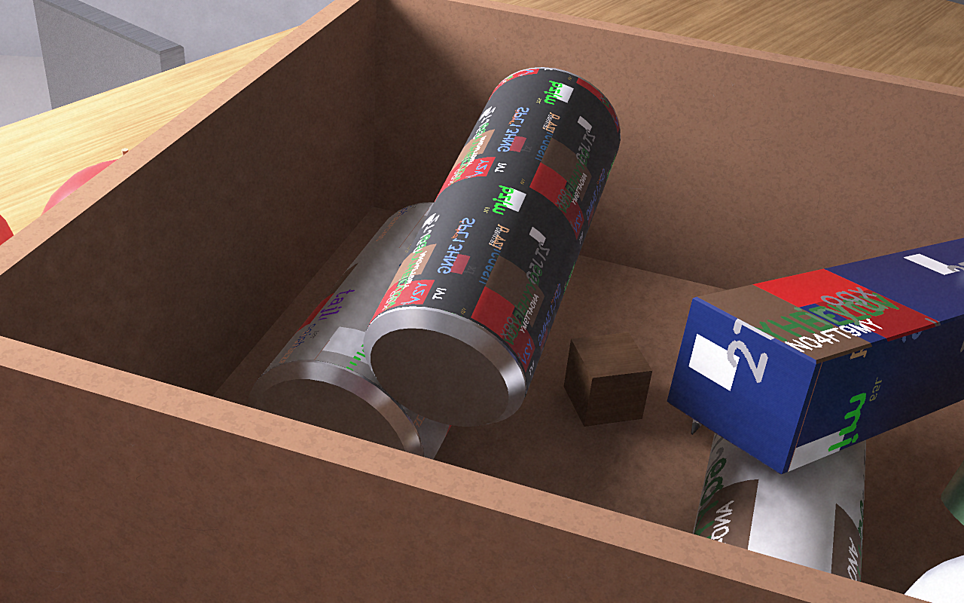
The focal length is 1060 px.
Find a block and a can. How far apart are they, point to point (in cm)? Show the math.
Block: pixel (607, 378), depth: about 41.5 cm
Can: pixel (495, 252), depth: about 32.5 cm
Gap across the image: about 6.4 cm
Depth gap = 41.5 - 32.5 = 9.0 cm
Distance = sqrt(gap across the image^2 + depth gap^2) = sqrt(6.4^2 + 9.0^2) = 11.0 cm
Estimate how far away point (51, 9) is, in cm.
185.4
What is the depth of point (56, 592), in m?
0.302
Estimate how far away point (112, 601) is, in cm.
29.5
